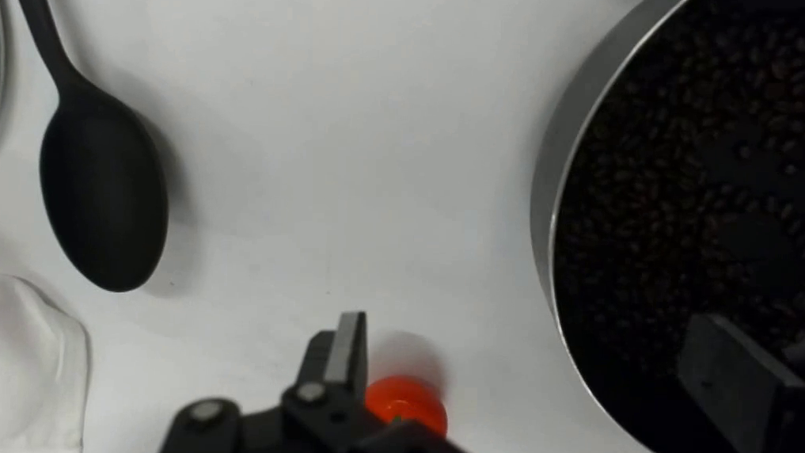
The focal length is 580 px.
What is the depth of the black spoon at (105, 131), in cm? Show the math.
Physical span ≈ 5.8 cm
Edge pixels: (43, 140), (143, 126)
Span in pixels = sqrt((143 - 43)^2 + (140 - 126)^2) = 101 px
Depth = focal length * physical span / span in pixels = 580 * 5.8 / 101 = 33.3 cm
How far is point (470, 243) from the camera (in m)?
0.355
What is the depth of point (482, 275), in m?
0.362
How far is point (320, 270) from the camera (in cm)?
36.8
